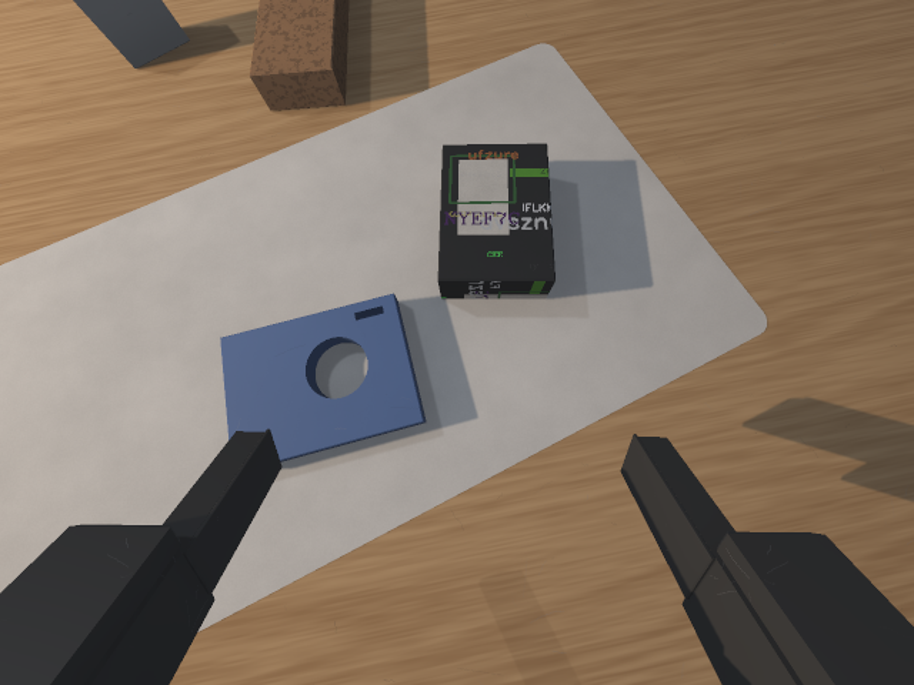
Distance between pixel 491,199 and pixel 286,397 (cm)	14.0
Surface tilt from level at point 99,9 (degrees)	90
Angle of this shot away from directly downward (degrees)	15
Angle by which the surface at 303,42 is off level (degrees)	0
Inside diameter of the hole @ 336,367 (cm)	3.0
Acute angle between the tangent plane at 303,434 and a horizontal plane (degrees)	0
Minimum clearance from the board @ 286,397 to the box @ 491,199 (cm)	2.3
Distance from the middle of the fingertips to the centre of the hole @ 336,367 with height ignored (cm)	6.9
